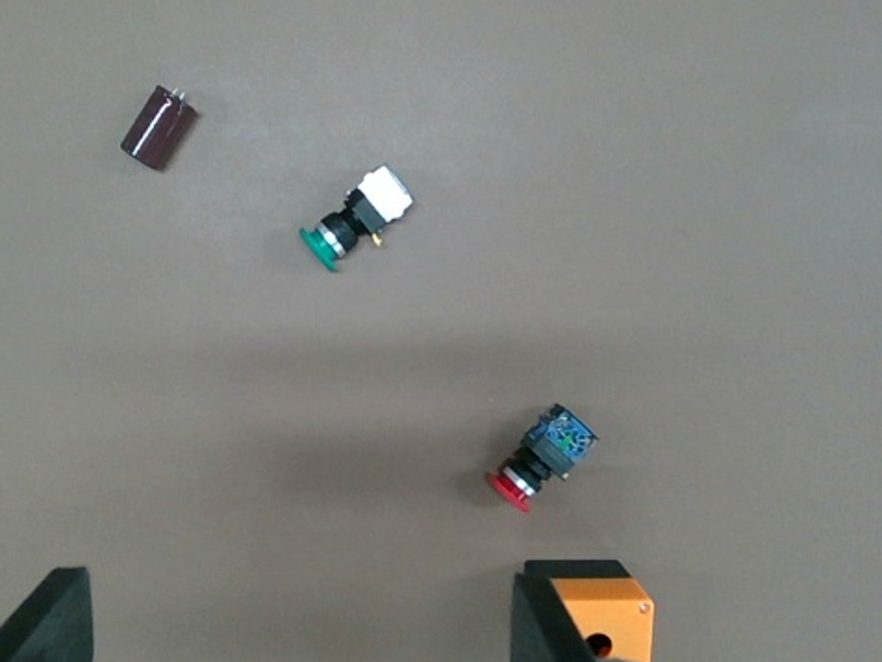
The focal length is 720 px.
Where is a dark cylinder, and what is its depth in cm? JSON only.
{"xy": [158, 127], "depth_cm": 48.7}
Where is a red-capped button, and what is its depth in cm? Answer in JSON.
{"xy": [541, 458], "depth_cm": 52.0}
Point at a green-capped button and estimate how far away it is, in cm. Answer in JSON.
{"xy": [356, 221], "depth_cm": 49.8}
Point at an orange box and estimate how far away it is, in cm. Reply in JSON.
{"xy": [601, 605], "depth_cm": 49.6}
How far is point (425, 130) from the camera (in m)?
0.513
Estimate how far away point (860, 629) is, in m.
0.567
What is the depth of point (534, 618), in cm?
12.9
